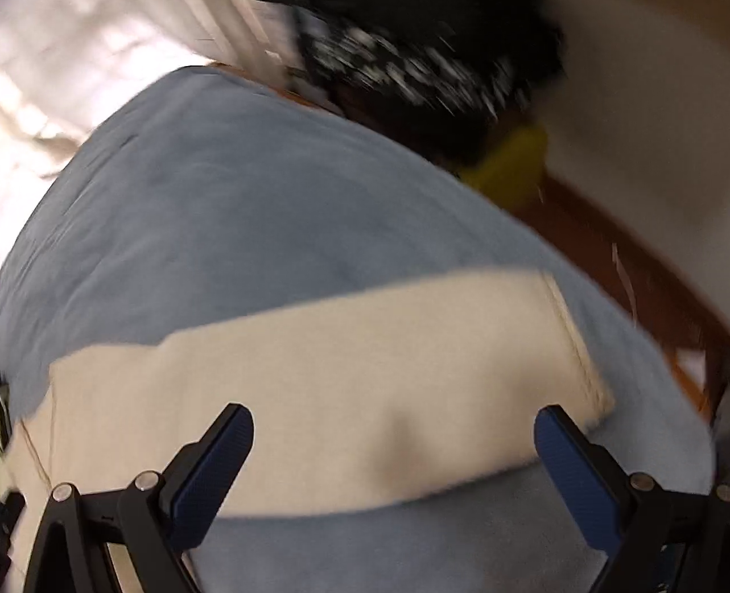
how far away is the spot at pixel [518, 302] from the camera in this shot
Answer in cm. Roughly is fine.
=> 23 cm.
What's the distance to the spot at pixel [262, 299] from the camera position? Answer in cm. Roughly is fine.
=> 31 cm.
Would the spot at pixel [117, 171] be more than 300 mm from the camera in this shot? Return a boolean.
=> True
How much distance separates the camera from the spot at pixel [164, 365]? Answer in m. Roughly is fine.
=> 0.30 m.
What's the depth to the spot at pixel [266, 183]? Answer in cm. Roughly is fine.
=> 38 cm.
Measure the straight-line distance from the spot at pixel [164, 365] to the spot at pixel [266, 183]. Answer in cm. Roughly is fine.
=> 23 cm.
